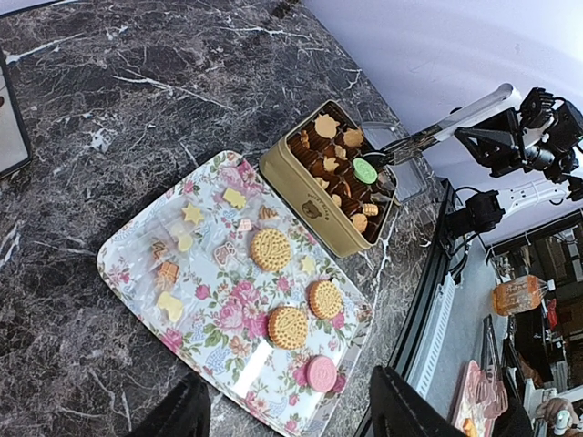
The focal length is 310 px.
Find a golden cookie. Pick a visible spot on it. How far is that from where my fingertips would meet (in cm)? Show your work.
Where the fingertips would meet: at (291, 385), depth ≈ 9.2 cm
Golden cookie: at (270, 245), depth ≈ 34.4 cm
Forward = object depth - fingertip depth = 34.4 - 9.2 = 25.2 cm
Right of the fingertips ≈ -1.8 cm
Down from the fingertips ≈ -2.6 cm
Distance = sqrt(forward^2 + right^2 + down^2) = sqrt(25.2^2 + (-1.8)^2 + (-2.6)^2) = 25.4 cm
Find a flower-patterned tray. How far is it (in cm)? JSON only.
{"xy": [219, 336], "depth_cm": 28.1}
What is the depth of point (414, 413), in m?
0.061
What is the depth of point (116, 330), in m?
0.229
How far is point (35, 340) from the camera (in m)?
0.181
